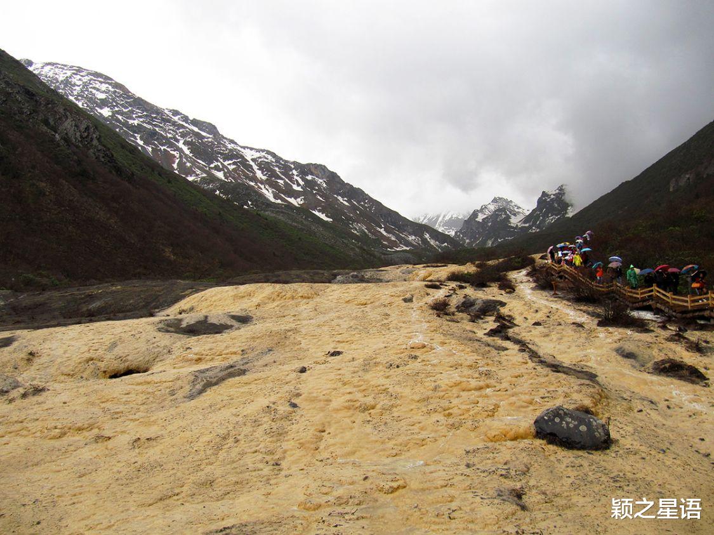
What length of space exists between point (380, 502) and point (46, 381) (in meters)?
12.4

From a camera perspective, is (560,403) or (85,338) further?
(85,338)

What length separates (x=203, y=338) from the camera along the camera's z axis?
15.3 metres

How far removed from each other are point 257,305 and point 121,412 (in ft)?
39.4

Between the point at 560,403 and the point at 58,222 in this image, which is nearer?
the point at 560,403

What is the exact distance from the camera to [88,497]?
6.06 metres

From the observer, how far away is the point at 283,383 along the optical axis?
10602 mm

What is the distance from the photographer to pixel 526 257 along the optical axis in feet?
104

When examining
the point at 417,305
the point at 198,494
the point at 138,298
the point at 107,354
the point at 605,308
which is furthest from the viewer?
the point at 138,298

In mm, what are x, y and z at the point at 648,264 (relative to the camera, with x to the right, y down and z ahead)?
(19872, -173, 24984)

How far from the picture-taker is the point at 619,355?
12.3 meters

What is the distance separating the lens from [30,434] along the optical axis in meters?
8.58

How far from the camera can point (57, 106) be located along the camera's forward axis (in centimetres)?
5959

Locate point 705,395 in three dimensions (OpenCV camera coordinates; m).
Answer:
(9.07, 3.32, 9.55)

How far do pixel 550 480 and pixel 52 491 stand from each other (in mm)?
8204

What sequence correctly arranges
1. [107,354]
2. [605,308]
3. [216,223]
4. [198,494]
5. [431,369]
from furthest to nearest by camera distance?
[216,223]
[605,308]
[107,354]
[431,369]
[198,494]

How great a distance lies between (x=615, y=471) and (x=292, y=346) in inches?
422

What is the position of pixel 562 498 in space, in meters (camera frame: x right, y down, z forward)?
(2.94, 3.30, 5.25)

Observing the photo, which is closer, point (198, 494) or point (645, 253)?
point (198, 494)

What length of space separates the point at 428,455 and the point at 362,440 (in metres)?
1.43

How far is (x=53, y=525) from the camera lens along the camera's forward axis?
5.21 meters

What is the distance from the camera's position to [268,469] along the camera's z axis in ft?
22.1

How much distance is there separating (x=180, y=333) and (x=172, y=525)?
12194 millimetres
